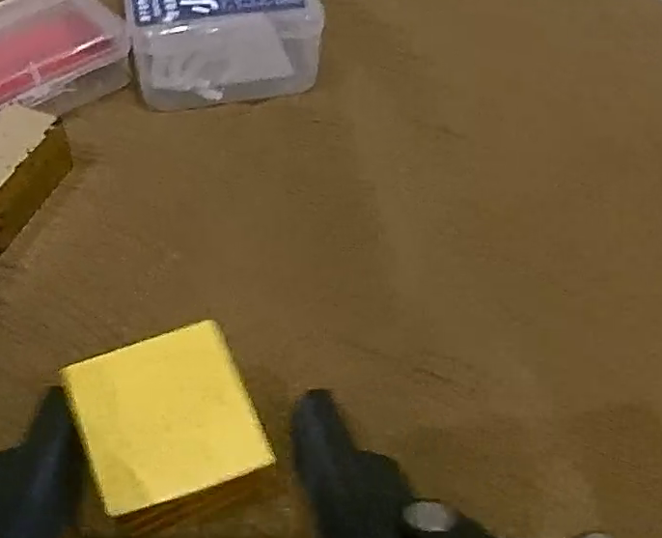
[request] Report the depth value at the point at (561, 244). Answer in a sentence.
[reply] From the lens, the point at (561, 244) is about 0.176 meters away.
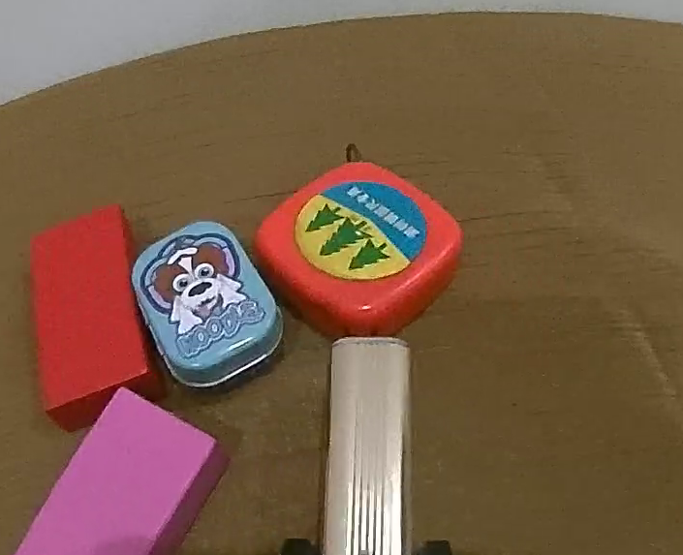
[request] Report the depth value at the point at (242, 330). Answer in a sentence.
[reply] From the lens, the point at (242, 330) is about 0.143 meters away.
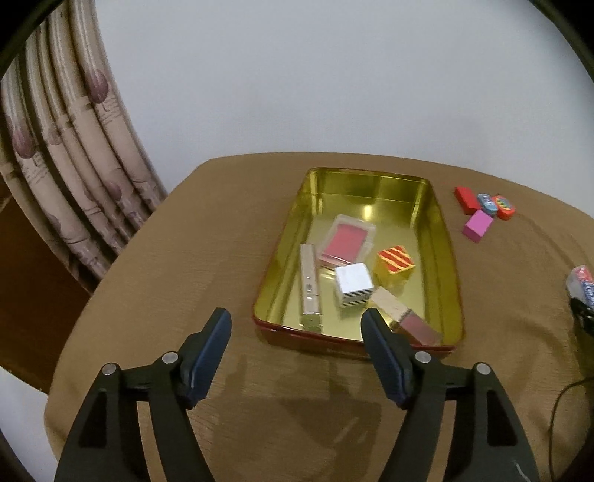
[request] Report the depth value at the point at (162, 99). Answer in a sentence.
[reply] From the lens, the point at (162, 99) is about 0.445 meters away.
